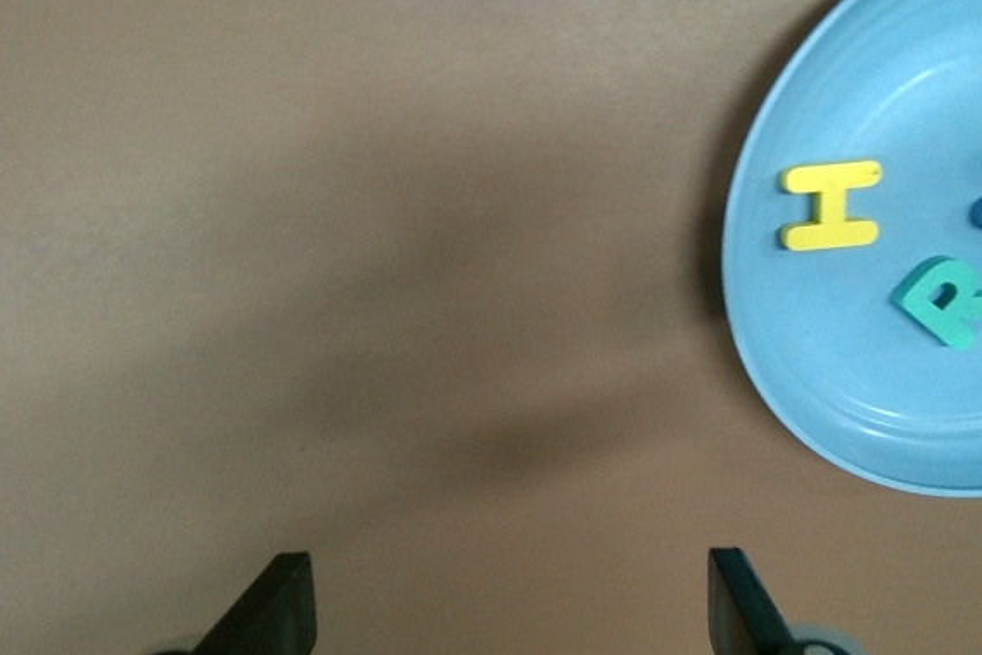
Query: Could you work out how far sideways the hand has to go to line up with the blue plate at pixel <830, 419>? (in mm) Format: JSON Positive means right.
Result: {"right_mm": 114}
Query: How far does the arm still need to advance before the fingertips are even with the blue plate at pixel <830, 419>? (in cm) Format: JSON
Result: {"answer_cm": 8.6}
